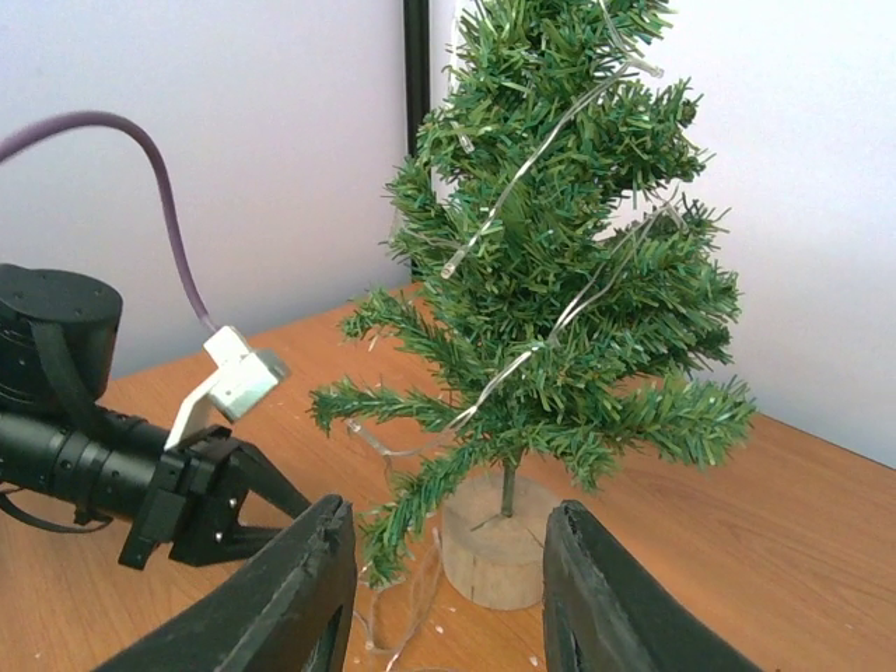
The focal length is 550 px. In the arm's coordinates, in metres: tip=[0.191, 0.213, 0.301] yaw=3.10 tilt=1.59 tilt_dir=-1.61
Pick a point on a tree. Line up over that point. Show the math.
Tree: pixel (605, 388)
Going straight down, the gripper lands: below the picture
Error right in the picture ≈ 0.070 m
Error up in the picture ≈ 0.143 m
Picture right, in the arm's axes = (cos(yaw), sin(yaw)) = (cos(3.10), sin(3.10)) = (-0.999, 0.042)
Picture up, in the arm's axes = (-sin(yaw), cos(yaw)) = (-0.042, -0.999)
Move = error right · picture right + error up · picture up = 0.070 · (-0.999, 0.042) + 0.143 · (-0.042, -0.999) = (-0.076, -0.140) m
Target = tip + move = (0.191, 0.213) + (-0.076, -0.140) = (0.115, 0.073) m
Distance to move = √((-0.076)² + (-0.140)²) = 0.159 m
Lined up already (within 0.02 m)? 0.159 ≥ 0.02, so no
